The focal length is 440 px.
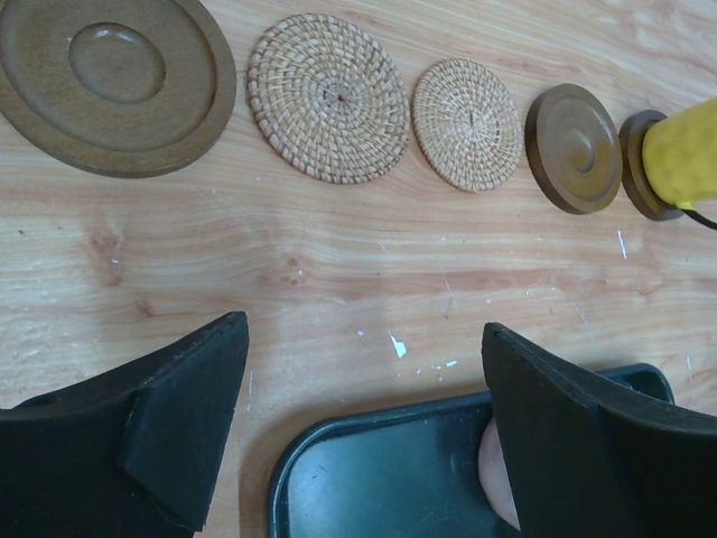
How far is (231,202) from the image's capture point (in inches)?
9.20

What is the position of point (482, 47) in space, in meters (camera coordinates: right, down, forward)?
(0.090, -0.174, 0.335)

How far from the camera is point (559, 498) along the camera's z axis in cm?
8.8

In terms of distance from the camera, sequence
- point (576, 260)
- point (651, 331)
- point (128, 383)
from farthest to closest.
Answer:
point (651, 331)
point (576, 260)
point (128, 383)

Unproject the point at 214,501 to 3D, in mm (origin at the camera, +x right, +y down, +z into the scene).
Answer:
(-74, 112, 213)

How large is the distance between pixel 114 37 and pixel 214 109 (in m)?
0.06

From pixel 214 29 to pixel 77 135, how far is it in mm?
90

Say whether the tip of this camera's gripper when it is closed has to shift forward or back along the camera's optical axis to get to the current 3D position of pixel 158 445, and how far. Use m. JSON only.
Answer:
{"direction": "back", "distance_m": 0.062}

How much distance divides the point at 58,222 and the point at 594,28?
463 mm

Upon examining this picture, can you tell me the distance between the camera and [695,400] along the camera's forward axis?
0.42 m

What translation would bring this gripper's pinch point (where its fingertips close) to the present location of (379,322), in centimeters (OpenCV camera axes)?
(0.9, 1.1, 11.8)

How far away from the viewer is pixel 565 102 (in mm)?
358

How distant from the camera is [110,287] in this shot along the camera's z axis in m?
0.20

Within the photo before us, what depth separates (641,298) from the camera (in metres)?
0.40

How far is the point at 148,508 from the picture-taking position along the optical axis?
3.33 inches

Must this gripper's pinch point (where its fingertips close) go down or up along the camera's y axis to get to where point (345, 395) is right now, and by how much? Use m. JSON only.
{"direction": "down", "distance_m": 0.052}

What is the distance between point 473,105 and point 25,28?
0.26m

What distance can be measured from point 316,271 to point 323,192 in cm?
4.8

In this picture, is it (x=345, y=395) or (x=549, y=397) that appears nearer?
(x=549, y=397)

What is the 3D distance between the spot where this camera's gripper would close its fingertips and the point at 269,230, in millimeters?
114

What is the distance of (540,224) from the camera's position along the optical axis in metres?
0.34

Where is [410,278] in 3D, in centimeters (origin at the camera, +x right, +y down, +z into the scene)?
(2.9, 0.4, 28.2)

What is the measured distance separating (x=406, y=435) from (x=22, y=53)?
272 mm

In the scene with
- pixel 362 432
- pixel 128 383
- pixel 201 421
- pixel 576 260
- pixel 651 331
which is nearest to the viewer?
pixel 128 383

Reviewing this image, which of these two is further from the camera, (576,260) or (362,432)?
(576,260)

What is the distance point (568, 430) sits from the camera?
85mm

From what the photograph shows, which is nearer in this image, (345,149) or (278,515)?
(278,515)
